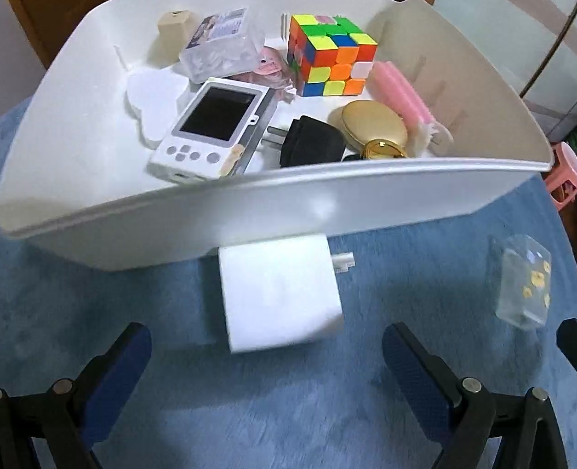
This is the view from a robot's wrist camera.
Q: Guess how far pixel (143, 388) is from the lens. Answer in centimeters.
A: It's roughly 12.9 centimeters from the lens.
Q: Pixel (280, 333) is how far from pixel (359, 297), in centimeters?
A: It comes to 6.0 centimeters.
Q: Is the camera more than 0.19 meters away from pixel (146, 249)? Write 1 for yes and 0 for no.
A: 0
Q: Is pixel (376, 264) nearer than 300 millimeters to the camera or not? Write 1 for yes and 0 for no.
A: 1
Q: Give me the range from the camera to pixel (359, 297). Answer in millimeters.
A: Maybe 162 millimeters.
